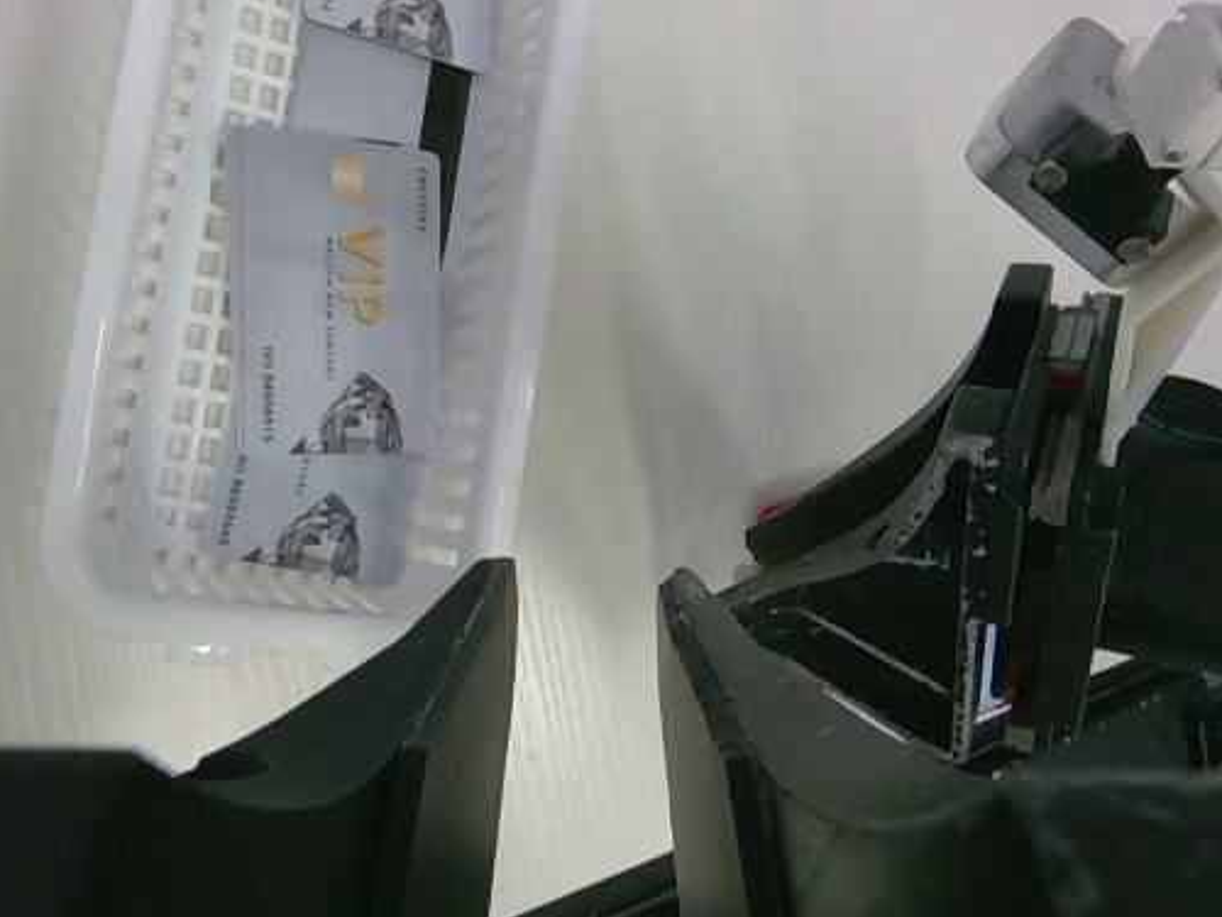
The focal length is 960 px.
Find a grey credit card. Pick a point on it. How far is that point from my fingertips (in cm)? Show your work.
Where the fingertips would meet: at (580, 592), depth ≈ 14.9 cm
Grey credit card: at (336, 294), depth ≈ 25.7 cm
Forward = object depth − fingertip depth = 25.7 − 14.9 = 10.8 cm
Right of the fingertips ≈ -6.5 cm
Down from the fingertips ≈ -6.6 cm
Straight-line distance = √(forward² + right² + down²) = √(10.8² + (-6.5)² + (-6.6)²) = 14.2 cm
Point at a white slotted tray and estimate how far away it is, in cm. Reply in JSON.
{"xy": [216, 28], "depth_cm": 24.8}
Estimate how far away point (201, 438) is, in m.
0.246
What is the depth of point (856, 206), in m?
0.355
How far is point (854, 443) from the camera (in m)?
0.353
